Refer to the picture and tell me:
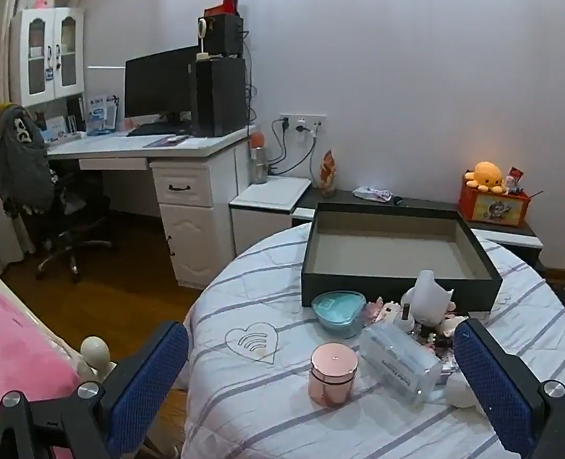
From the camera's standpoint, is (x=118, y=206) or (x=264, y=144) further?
(x=118, y=206)

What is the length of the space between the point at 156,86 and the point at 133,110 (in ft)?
0.760

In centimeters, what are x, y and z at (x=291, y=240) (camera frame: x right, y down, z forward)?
(1.5, 1.9, 58.4)

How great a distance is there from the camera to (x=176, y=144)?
1.324 m

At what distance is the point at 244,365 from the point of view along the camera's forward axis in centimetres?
33.5

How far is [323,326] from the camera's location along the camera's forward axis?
388mm

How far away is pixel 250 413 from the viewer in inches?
11.03

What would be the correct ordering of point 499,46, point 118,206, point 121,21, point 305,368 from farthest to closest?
point 118,206, point 121,21, point 499,46, point 305,368

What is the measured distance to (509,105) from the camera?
1.202 m

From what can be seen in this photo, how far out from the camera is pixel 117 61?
1.766 metres

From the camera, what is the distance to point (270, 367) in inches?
13.04

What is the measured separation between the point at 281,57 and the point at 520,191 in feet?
4.550

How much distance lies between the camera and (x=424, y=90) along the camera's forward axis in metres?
1.327

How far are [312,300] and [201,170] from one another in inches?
38.75

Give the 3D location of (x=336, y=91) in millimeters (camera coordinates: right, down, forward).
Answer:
(257, -687, 1471)

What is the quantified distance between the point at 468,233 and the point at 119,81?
7.342ft

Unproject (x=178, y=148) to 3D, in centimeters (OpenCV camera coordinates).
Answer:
(-43.4, -33.1, 125.1)

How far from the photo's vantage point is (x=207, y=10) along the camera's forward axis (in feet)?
4.014

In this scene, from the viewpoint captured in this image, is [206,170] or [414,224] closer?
[414,224]

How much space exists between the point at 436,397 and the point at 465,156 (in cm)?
146.2

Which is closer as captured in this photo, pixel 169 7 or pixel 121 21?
pixel 169 7

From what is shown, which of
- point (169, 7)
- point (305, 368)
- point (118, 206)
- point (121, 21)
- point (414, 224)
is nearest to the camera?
point (305, 368)

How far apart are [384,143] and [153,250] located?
150.9 cm
